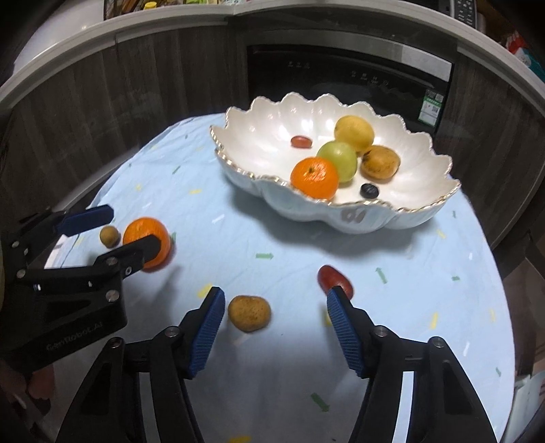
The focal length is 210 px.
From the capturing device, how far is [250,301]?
12.6 centimetres

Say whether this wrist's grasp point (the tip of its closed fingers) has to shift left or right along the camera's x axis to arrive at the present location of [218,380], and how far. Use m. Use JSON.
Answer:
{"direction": "left", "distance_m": 0.038}

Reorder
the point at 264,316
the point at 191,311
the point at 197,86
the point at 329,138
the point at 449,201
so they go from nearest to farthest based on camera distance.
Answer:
the point at 191,311, the point at 264,316, the point at 449,201, the point at 329,138, the point at 197,86

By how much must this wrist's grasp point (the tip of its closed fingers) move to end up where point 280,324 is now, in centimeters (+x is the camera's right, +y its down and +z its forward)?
(0.2, 2.5, 0.8)

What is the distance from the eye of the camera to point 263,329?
0.135 m

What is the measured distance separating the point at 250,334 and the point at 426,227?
21.3cm

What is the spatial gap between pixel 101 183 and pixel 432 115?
82.9cm

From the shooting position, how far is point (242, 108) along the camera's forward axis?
65.5 centimetres

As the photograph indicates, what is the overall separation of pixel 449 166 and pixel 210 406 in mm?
314

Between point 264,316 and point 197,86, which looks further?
point 197,86

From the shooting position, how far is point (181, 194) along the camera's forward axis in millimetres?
224

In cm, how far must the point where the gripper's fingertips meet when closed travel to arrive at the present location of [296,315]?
2.8

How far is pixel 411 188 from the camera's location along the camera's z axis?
213 mm

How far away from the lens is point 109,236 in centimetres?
16.6

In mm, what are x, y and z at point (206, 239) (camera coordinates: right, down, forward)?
(-62, 4, 185)

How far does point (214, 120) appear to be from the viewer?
37.0 cm

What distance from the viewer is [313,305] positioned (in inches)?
5.79

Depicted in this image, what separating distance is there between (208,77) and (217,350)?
69.1 centimetres

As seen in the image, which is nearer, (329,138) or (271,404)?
(271,404)

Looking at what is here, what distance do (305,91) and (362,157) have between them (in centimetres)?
40.5

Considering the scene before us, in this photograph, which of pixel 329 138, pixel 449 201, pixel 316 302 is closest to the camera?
pixel 316 302

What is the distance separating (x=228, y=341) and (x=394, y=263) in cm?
15.2

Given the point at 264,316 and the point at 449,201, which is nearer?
the point at 264,316

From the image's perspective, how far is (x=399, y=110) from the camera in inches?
14.41

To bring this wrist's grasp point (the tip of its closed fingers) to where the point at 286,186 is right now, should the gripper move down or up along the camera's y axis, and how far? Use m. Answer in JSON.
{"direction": "up", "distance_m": 0.066}

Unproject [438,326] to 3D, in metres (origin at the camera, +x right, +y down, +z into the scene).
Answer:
(0.136, 0.076, 0.123)

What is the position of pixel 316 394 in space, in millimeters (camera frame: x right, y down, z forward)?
(26, 101, 104)
